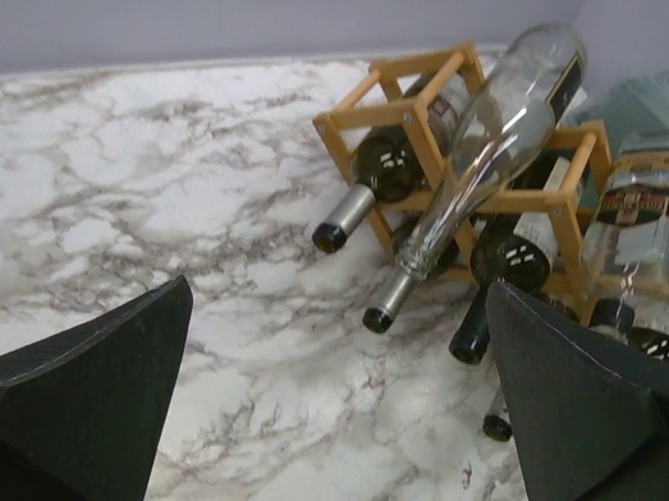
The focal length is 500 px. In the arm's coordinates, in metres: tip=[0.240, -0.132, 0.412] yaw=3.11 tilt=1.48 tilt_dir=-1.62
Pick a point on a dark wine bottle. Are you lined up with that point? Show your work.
Dark wine bottle: pixel (665, 329)
Where the gripper would land if lowered vertically: (253, 484)
Error right in the picture ≈ 0.336 m
Error up in the picture ≈ 0.110 m
Picture right, in the arm's axes = (cos(yaw), sin(yaw)) = (cos(3.11), sin(3.11)) = (-1.000, 0.032)
Picture up, in the arm's axes = (-sin(yaw), cos(yaw)) = (-0.032, -1.000)
Move = error right × picture right + error up × picture up = 0.336 × (-1.000, 0.032) + 0.110 × (-0.032, -1.000) = (-0.340, -0.099) m
Goal = tip + move = (0.240, -0.132) + (-0.340, -0.099) = (-0.100, -0.231) m
Length of the move = √((-0.340)² + (-0.099)²) = 0.354 m
Lined up (within 0.02 m)? 0.354 ≥ 0.02, so no
